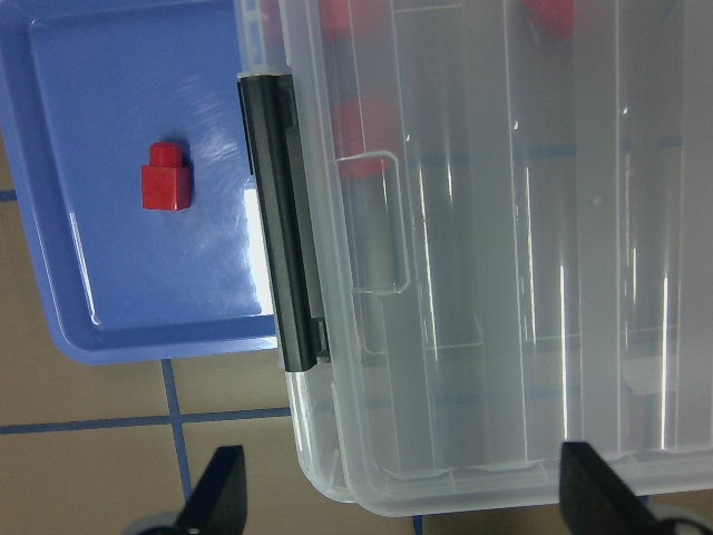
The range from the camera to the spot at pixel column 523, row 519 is 21.8 in.
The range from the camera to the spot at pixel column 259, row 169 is 11.7 in.
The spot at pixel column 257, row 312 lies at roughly 19.7 in from the camera.
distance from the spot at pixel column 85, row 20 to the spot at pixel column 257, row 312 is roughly 11.7 in
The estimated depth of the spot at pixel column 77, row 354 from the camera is 19.1 in.
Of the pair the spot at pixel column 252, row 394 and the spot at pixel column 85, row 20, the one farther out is the spot at pixel column 252, row 394.
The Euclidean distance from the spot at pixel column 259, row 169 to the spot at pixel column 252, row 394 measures 11.6 in.
